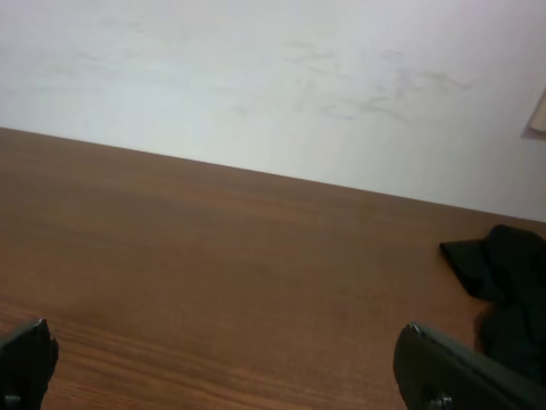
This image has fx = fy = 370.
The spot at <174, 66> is 15.0 centimeters above the table.
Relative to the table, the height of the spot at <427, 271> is 0.0 centimeters.
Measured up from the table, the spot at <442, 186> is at 2.9 centimeters.
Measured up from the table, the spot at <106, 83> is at 10.8 centimeters.
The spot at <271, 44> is 20.1 centimeters above the table.
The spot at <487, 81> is 19.4 centimeters above the table.
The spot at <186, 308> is 0.0 centimeters above the table.
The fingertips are 17.5 centimeters off the table.
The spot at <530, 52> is 23.6 centimeters above the table.
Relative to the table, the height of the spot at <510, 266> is 2.1 centimeters.
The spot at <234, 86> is 13.3 centimeters above the table.
